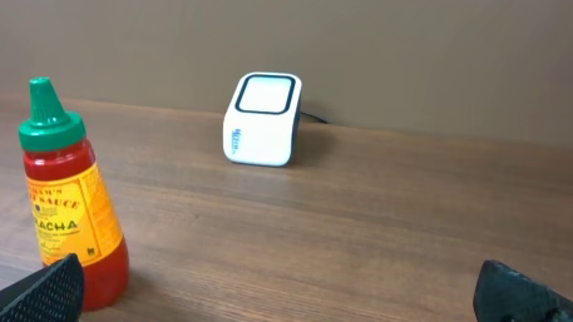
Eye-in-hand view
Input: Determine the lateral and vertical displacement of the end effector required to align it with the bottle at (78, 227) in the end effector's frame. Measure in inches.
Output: Move the gripper 5.6 inches left and 4.3 inches down.
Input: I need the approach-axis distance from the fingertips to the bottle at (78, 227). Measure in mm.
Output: Roughly 157 millimeters.
